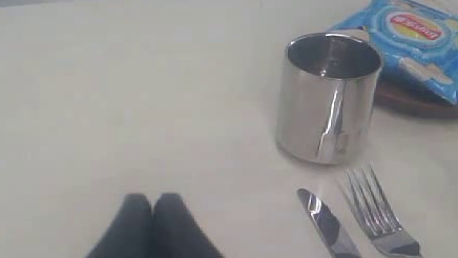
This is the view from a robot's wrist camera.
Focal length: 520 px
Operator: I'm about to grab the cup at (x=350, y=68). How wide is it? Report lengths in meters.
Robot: 0.06 meters
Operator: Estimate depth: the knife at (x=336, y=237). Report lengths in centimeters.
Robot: 33 centimeters
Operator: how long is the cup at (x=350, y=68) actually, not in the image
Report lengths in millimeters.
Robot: 97 millimeters
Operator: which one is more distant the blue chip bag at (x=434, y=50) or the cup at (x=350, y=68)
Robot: The blue chip bag
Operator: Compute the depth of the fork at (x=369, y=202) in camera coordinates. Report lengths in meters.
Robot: 0.35 meters
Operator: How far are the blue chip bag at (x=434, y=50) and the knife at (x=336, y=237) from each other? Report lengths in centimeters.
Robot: 22 centimeters
